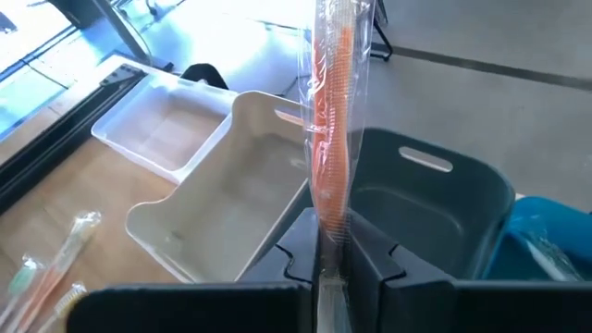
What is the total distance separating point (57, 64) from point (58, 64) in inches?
0.47

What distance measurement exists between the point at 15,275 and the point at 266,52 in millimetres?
1960

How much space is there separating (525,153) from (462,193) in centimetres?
126.4

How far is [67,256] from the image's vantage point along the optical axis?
35.2cm

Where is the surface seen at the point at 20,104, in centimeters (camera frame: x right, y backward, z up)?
(-212.7, -224.4, 46.6)

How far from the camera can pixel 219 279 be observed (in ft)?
1.000

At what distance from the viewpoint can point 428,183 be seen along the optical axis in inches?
11.10

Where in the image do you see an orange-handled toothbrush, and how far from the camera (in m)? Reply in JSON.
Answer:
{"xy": [328, 120], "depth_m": 0.086}

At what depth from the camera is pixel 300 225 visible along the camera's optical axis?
0.288ft

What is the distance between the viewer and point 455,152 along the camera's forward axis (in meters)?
0.245

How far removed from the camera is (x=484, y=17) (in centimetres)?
180.8

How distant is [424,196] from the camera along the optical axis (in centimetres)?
29.7

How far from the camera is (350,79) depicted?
3.40 inches

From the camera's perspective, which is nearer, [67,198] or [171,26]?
[67,198]

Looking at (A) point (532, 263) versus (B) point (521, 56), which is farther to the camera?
(B) point (521, 56)

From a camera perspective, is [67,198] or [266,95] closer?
[266,95]

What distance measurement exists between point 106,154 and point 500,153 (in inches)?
55.27

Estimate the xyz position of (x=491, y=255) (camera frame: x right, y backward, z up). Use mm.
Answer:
(133, -209, -63)
